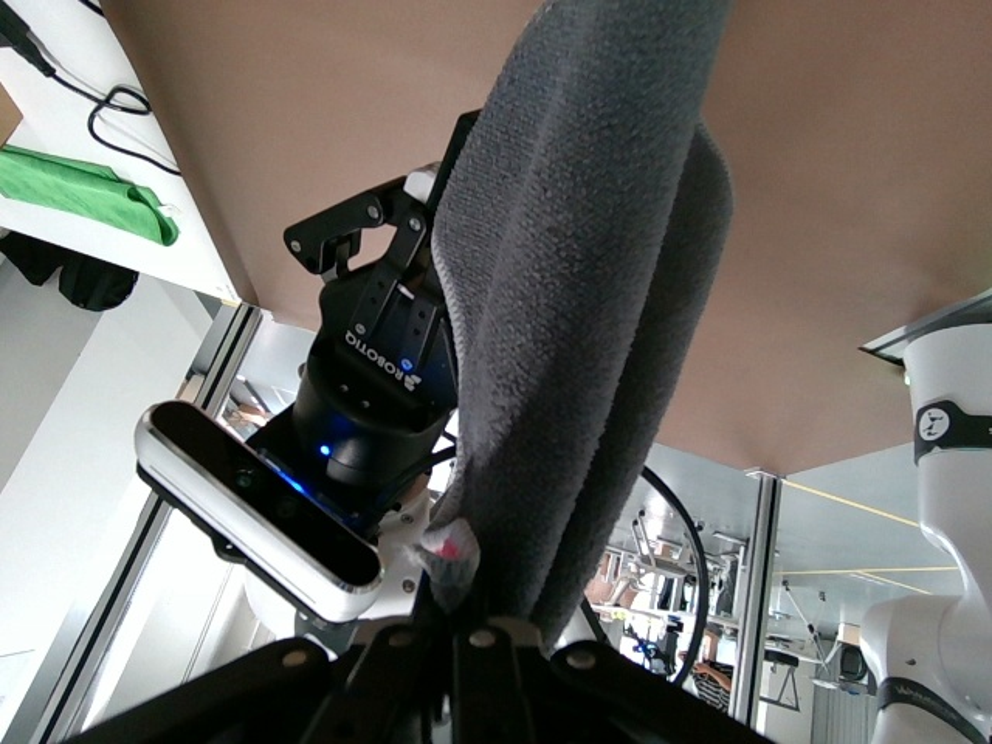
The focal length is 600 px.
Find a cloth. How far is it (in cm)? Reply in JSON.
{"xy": [583, 213], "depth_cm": 13.6}
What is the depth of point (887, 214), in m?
0.549
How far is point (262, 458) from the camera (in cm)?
27.8
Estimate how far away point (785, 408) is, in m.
0.963
